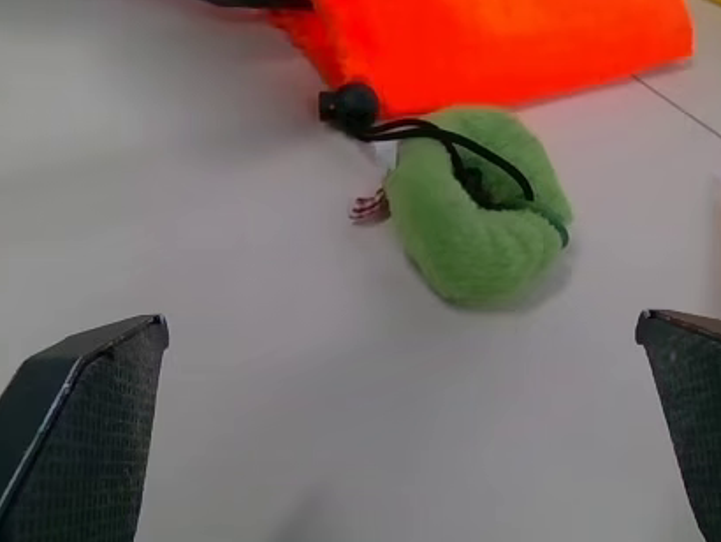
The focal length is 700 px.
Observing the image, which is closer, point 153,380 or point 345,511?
point 153,380

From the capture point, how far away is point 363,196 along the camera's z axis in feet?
0.734

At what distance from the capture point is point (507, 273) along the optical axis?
19.3 cm

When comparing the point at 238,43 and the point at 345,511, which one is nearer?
the point at 345,511

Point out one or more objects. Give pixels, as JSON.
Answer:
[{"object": "green ring", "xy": [472, 208]}]

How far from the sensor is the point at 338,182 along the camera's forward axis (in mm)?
227

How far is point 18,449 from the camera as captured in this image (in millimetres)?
61

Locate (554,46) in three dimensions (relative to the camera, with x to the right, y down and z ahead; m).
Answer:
(0.079, -0.091, 0.289)

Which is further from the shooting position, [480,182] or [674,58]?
[674,58]

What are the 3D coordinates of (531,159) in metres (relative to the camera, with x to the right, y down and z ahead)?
(0.053, -0.034, 0.218)

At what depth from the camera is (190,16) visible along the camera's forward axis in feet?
0.912

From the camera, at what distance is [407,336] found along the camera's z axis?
0.187 meters

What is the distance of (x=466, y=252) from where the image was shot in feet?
0.623

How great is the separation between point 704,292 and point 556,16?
0.131m

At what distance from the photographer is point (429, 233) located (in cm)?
19.5

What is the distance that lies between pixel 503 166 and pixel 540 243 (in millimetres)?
27

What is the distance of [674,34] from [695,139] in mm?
63

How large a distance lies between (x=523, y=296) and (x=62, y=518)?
164mm
